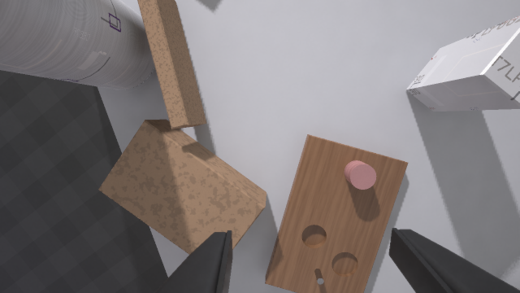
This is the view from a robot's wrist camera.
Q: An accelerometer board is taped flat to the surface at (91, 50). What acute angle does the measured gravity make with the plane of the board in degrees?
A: 0
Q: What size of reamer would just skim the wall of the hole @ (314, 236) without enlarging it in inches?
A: 0.7
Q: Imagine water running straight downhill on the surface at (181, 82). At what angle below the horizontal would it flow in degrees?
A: 89
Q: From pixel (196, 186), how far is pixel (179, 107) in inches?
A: 1.8
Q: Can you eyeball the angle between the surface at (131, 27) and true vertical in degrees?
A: 0
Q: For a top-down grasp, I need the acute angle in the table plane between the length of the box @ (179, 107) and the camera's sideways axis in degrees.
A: 77
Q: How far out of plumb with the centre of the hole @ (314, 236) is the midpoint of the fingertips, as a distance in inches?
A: 1.3
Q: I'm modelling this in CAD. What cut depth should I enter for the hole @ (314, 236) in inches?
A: 0.2
